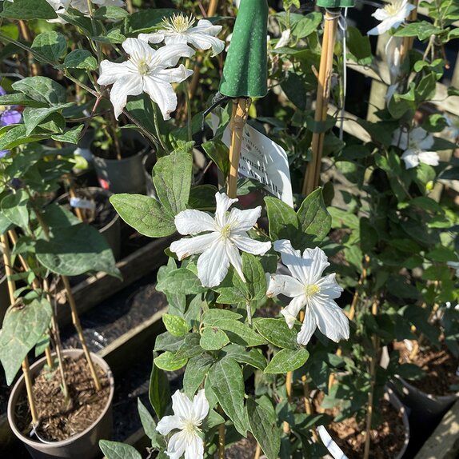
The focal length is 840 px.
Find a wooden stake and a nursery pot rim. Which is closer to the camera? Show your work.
Wooden stake: at (322, 100), depth ≈ 97.0 cm
Nursery pot rim: at (33, 373), depth ≈ 130.7 cm
Compare the depths: 97.0 < 130.7
Answer: wooden stake
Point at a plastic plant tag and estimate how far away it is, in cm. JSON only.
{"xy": [262, 161], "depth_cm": 92.9}
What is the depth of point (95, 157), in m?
1.639
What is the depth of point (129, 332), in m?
1.440
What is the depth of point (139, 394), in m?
1.413
